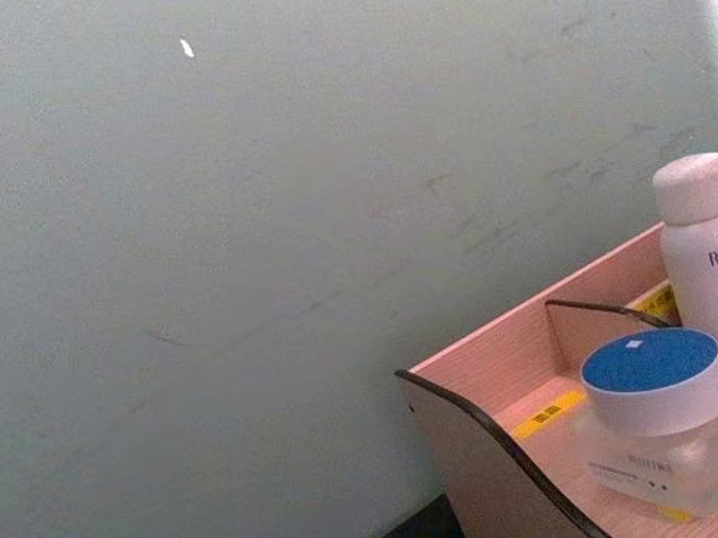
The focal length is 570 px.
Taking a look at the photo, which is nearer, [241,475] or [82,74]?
[82,74]

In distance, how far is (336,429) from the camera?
422mm

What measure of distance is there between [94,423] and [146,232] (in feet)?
0.420

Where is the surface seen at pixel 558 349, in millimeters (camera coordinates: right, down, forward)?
(142, 58, 399)

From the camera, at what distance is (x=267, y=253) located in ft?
1.292

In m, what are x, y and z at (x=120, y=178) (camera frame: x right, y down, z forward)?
(-0.149, -0.056, 0.359)

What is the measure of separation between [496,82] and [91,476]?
40.5cm

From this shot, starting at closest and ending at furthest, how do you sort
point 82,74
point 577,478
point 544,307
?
point 577,478 → point 82,74 → point 544,307

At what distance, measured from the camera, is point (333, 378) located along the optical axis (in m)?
0.418

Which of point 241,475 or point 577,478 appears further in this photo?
point 241,475

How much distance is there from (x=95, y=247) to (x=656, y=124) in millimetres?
468

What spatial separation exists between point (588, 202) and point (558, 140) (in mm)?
60

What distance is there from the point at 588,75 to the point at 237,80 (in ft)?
0.952

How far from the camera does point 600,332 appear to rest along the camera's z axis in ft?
1.188

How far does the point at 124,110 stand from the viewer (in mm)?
357

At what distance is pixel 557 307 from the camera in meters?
0.387

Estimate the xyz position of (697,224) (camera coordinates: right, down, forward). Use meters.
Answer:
(0.196, -0.026, 0.324)

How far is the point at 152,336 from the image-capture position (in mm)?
373

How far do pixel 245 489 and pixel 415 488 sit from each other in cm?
13.3

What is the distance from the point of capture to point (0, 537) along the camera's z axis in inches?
13.95

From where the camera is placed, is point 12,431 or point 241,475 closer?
point 12,431

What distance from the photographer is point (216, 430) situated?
1.291ft

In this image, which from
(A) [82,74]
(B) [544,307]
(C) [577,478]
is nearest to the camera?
(C) [577,478]
